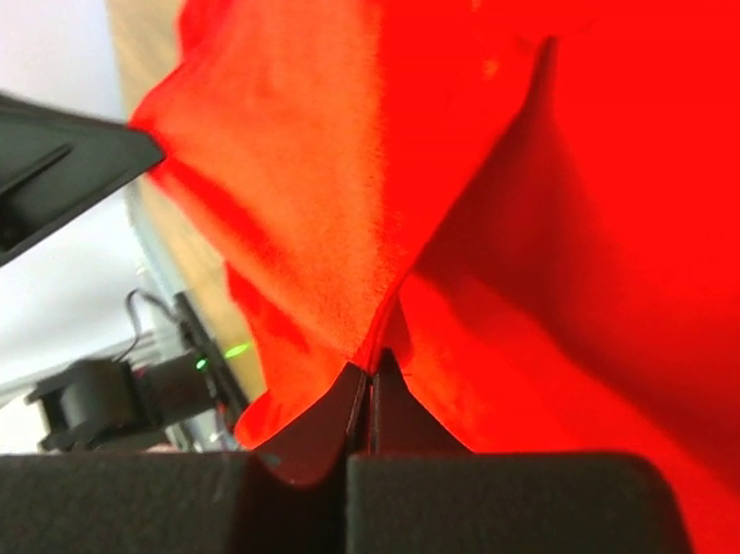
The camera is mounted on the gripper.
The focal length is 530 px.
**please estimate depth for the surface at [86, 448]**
It's roughly 44.6 cm from the lens.

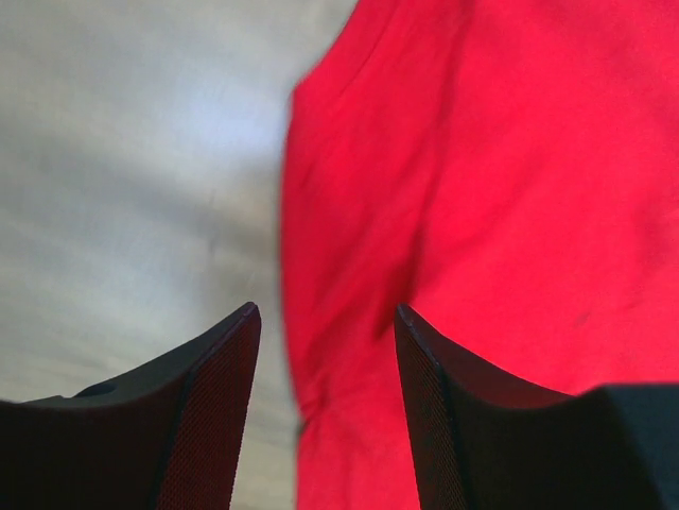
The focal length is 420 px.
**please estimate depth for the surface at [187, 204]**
It's roughly 20.7 cm from the lens.

